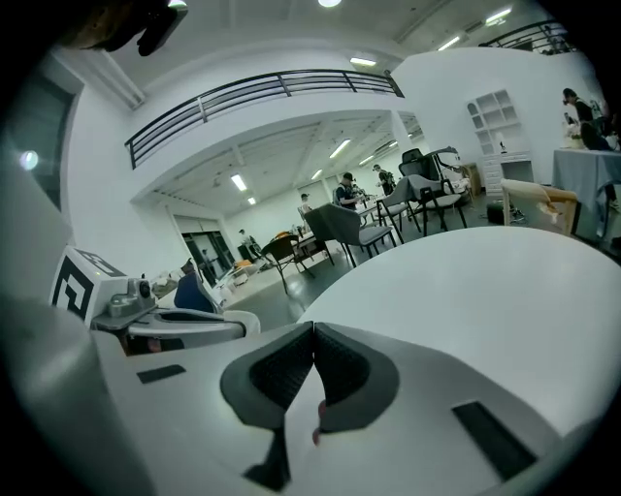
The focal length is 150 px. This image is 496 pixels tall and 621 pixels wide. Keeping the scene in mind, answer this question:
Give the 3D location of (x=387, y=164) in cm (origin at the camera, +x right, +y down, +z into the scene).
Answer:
(301.8, -343.9, 506.7)

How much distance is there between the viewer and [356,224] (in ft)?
3.54

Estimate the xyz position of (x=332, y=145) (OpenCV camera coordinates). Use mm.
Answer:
(616, -3347, 4140)

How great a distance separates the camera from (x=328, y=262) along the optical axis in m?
2.30

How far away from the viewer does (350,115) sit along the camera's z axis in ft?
7.79

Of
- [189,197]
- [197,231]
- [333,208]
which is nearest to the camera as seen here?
[333,208]

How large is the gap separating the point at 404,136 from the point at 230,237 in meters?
6.10

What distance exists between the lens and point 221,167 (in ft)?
8.90

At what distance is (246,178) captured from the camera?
3.92 meters

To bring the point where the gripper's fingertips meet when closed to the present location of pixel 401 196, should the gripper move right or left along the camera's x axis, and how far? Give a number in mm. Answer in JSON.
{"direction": "right", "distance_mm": 1047}

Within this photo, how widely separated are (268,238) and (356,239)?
15.211 ft

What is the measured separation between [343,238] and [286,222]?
4.28 meters

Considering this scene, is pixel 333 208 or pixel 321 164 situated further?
pixel 321 164

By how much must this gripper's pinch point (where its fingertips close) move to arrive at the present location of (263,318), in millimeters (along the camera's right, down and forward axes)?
(-572, 759, 1444)

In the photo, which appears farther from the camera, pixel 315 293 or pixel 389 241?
pixel 389 241

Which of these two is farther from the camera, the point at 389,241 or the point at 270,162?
the point at 270,162

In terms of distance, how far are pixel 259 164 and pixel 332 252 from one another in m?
3.05

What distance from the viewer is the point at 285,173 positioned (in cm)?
471.1

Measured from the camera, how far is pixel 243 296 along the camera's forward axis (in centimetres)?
263.8

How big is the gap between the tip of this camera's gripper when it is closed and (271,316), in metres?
1.65

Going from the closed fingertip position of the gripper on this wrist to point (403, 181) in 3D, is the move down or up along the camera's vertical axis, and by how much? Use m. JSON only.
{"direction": "up", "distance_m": 0.843}

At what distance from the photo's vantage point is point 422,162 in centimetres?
177.3

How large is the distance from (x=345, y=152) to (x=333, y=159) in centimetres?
51.7

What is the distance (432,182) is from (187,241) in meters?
5.24

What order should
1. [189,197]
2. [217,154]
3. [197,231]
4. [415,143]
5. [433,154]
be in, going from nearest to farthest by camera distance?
1. [433,154]
2. [217,154]
3. [189,197]
4. [197,231]
5. [415,143]

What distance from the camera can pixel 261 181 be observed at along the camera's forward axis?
4534 millimetres

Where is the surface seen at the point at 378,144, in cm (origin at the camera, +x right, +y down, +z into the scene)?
(252.7, -401.2, 464.5)
